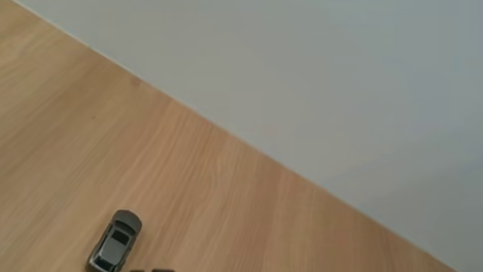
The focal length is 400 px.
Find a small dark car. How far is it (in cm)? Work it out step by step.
Position in the image: (107, 258)
Endpoints: (102, 236), (128, 252)
Size in pixels = √((128 - 102)² + (252 - 236)²) = 31 px
Physical size ≈ 2.4 cm
Depth = focal length · physical size / size in pixels = 400 · 2.4 / 31 = 31.0 cm
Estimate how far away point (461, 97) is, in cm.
39.2
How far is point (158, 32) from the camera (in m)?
0.446
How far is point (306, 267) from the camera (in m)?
0.422
